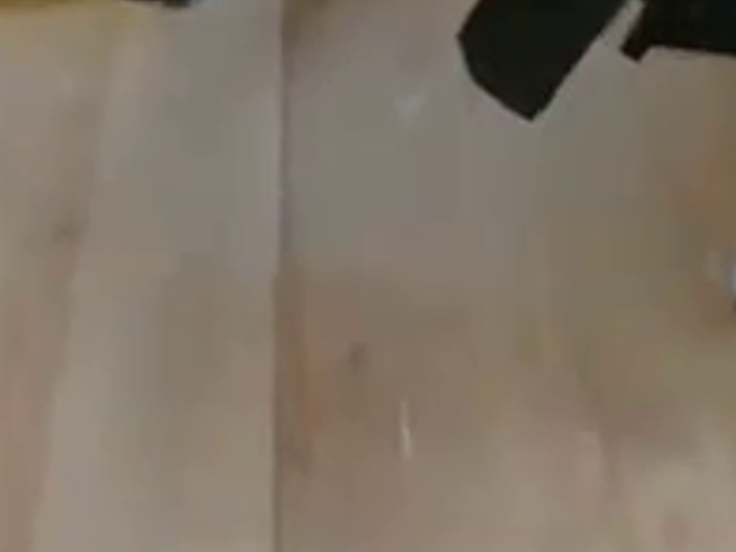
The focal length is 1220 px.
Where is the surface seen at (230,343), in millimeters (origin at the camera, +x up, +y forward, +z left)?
(-16, 276, 29)

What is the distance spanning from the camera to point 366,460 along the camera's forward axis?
25.0 cm

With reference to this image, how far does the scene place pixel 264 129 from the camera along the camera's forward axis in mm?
331

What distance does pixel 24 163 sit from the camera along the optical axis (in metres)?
0.33

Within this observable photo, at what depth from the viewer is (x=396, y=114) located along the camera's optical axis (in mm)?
334

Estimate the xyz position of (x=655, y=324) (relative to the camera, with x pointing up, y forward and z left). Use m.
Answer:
(-0.011, 0.271, -0.066)

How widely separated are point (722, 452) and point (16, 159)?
19.3cm

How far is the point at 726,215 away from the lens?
11.66 inches

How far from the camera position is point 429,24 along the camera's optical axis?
14.32 inches

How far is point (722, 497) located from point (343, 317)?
95 millimetres

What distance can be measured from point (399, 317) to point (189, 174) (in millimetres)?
74

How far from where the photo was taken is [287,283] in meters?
0.29

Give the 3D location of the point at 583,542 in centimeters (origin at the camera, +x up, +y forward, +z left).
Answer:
(-5.2, 23.1, -4.2)

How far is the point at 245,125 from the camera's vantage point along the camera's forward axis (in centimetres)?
33.3

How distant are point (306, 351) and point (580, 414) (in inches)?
2.45

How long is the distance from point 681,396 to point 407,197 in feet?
0.29

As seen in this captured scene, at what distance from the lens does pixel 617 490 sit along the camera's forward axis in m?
0.24

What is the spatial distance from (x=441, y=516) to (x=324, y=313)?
0.06 m
